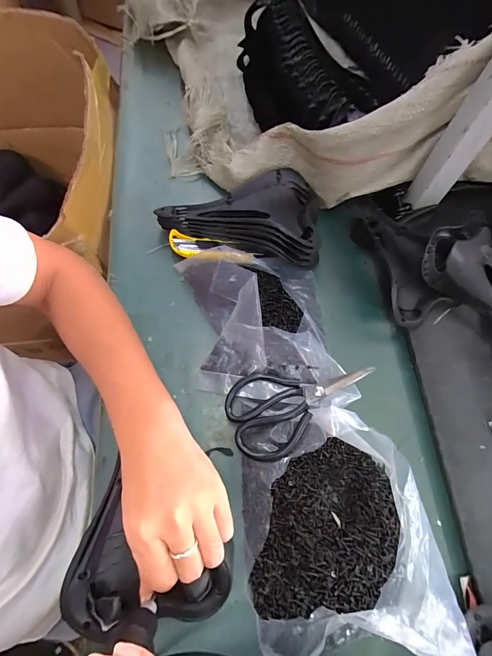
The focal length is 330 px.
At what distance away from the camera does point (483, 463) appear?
41.4 cm

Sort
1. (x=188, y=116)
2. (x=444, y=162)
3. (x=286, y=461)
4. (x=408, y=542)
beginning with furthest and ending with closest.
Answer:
1. (x=188, y=116)
2. (x=444, y=162)
3. (x=286, y=461)
4. (x=408, y=542)

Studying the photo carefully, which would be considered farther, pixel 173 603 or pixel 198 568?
pixel 173 603

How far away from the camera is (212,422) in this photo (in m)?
0.440

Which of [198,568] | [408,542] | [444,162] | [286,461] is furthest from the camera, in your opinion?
[444,162]

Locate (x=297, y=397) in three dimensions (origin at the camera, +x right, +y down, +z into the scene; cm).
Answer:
(6.7, 9.1, 43.1)

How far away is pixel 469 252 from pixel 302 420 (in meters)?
0.333

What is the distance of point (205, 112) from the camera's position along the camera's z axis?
609 mm

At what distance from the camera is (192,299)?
0.506 metres

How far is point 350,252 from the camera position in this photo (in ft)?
1.804

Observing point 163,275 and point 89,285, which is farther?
point 163,275

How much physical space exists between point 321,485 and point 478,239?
40.8cm

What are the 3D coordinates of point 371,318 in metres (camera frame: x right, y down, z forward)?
(0.197, -0.015, 0.520)

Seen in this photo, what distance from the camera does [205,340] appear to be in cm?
48.2

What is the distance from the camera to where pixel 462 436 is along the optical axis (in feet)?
1.398

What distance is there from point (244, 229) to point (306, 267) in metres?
0.112

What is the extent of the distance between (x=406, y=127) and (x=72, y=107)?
77.0 centimetres

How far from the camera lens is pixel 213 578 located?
0.333m

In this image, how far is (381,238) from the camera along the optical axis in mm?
532

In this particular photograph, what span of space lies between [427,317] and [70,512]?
1.824ft

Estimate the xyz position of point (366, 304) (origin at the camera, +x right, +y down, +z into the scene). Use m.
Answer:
(0.191, -0.037, 0.527)

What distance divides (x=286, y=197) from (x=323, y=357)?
0.264 m

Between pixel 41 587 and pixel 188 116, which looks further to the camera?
pixel 188 116
